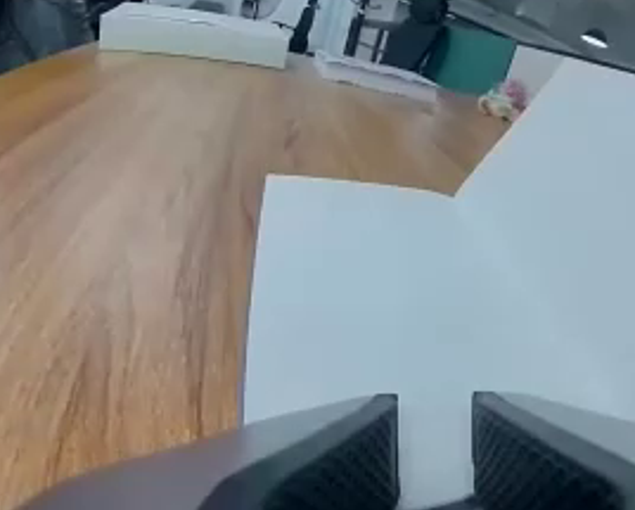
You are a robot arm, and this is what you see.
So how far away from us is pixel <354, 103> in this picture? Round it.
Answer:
I'd say 49 cm.
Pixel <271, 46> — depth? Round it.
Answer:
Pixel <271, 46> sits about 58 cm away.
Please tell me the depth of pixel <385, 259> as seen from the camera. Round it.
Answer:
18 cm.
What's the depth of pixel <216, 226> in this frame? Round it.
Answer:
Estimated at 19 cm.
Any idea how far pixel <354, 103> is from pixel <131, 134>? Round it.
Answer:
Straight line: 32 cm.
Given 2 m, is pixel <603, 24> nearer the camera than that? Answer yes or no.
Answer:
no
